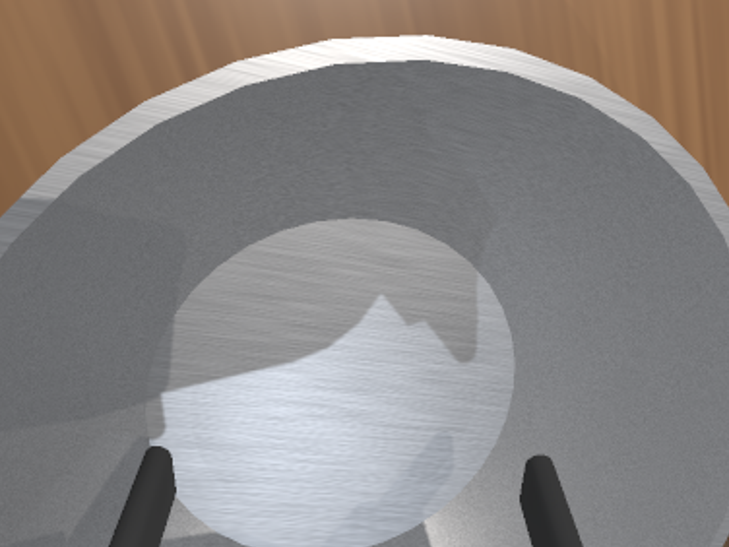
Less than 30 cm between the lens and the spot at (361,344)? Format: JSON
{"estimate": true}
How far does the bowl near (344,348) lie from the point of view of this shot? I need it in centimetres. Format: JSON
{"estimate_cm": 13.6}
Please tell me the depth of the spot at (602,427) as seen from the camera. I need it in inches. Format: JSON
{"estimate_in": 5.7}
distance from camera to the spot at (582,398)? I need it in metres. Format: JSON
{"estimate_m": 0.145}
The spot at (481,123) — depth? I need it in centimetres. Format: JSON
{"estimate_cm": 10.7}
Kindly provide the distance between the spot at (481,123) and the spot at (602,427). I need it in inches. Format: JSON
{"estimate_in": 2.9}
